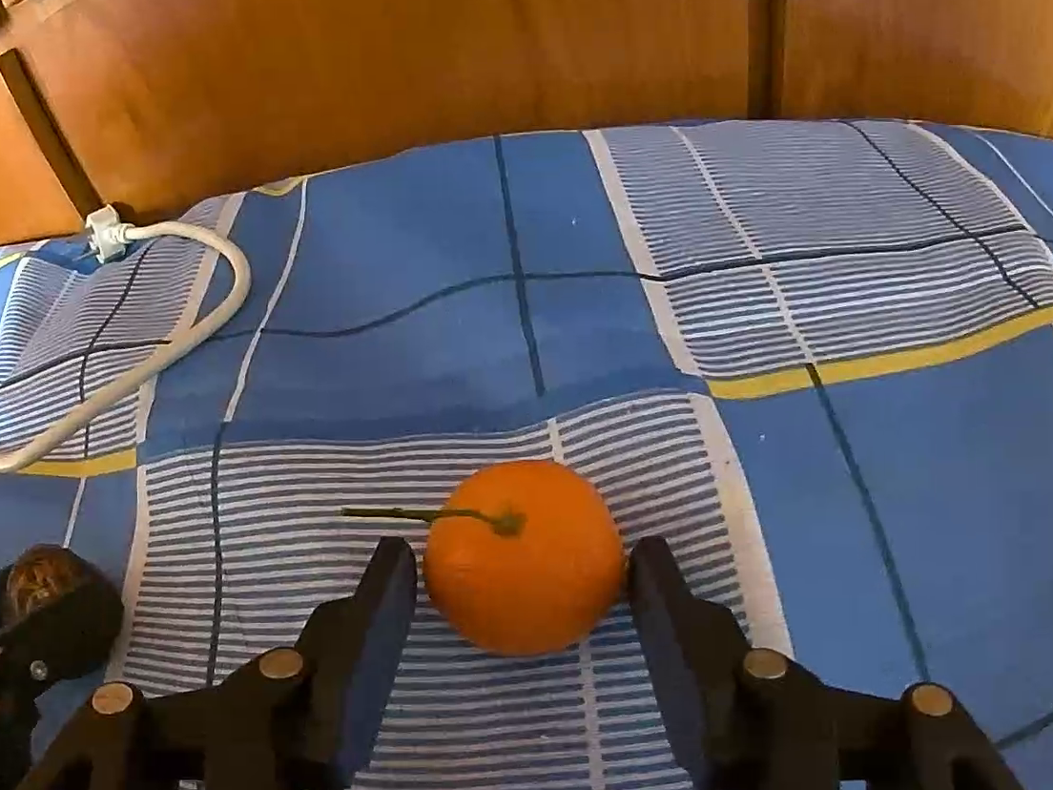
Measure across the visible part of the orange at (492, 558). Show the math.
True size ≈ 3.6 cm
Edges: (468, 476), (521, 657)
Apparent size = √((521 − 468)² + (657 − 476)²) = 189 px
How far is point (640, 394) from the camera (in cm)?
14.9
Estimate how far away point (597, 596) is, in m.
0.10
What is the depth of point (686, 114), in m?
0.27
